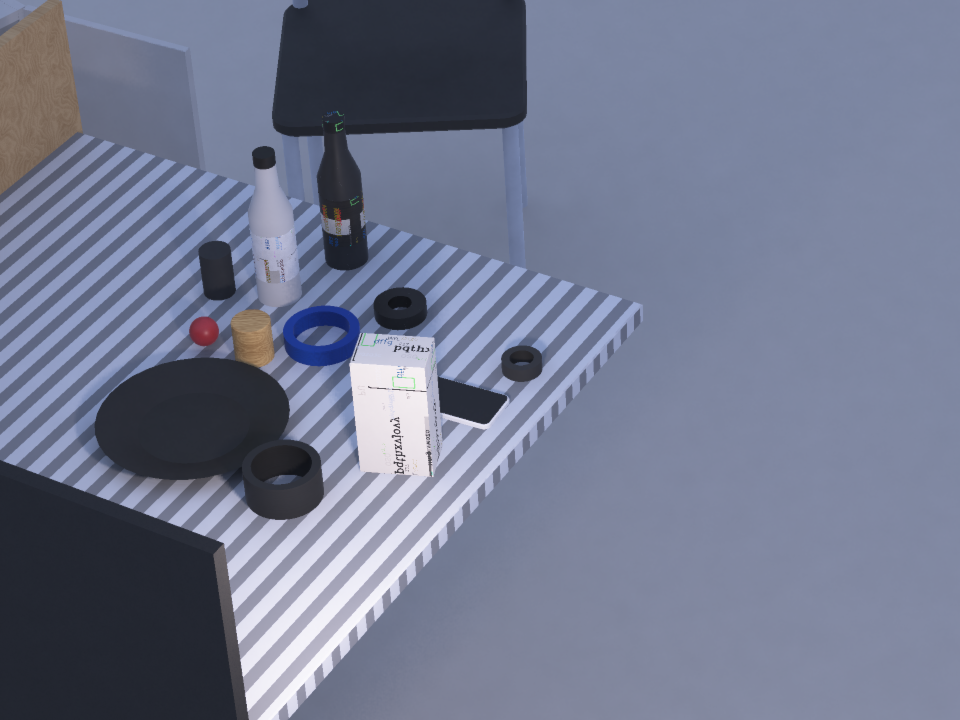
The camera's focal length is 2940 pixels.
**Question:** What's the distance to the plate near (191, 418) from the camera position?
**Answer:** Estimated at 3.79 m.

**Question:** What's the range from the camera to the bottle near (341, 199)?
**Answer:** It's 3.97 m away.

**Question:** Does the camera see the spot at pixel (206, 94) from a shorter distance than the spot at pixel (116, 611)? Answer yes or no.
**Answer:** no

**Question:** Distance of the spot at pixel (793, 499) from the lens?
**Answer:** 4.90 m from the camera.

